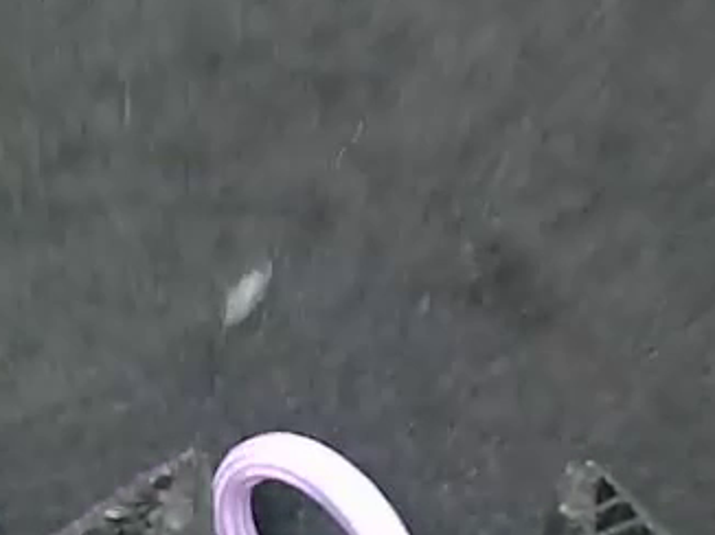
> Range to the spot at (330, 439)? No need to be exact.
6 inches
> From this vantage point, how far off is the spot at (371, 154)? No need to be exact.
7 inches
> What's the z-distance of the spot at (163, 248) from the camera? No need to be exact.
6 inches
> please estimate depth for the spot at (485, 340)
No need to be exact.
6 inches
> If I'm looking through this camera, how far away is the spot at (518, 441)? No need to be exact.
6 inches
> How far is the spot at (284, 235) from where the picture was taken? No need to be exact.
6 inches
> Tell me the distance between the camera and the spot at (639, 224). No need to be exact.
7 inches
